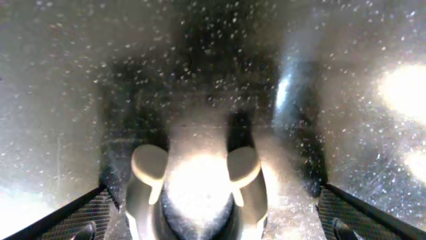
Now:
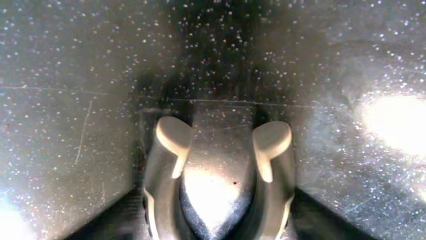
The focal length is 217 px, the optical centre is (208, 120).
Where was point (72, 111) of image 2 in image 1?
[43, 146]
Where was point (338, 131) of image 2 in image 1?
[302, 145]
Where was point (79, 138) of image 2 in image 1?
[56, 169]
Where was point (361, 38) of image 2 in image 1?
[311, 59]
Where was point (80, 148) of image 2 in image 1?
[59, 177]
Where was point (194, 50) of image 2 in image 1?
[145, 85]
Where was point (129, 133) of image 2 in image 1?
[100, 161]
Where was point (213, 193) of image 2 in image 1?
[190, 206]
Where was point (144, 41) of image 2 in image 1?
[96, 81]
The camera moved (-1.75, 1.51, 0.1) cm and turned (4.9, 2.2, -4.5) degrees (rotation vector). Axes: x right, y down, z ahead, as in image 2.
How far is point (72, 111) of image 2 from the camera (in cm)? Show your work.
In image 1: (43, 146)
Lens distortion: small
Corrected for the turn = (43, 146) rotated by (-4.9, -2.2, 4.5) degrees = (25, 152)
Parallax in x = 25 - 72 = -47 px
Pixels from centre = 25 - 208 = -183 px
Depth = (focal length * move right - pixels from centre * move ahead) / parallax = (217 * (-1.75) - (-183) * 0.1) / (-47) = (-379.75 - (-18.3)) / (-47) = -361.45 / (-47) = 7.7 cm
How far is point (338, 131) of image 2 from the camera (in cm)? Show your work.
In image 1: (302, 145)
Lens distortion: small
Corrected for the turn = (302, 145) rotated by (-4.9, -2.2, 4.5) degrees = (291, 170)
Parallax in x = 291 - 338 = -47 px
Pixels from centre = 291 - 208 = 83 px
Depth = (focal length * move right - pixels from centre * move ahead) / parallax = (217 * (-1.75) - 83 * 0.1) / (-47) = (-379.75 - 8.3) / (-47) = -388.05 / (-47) = 8.3 cm
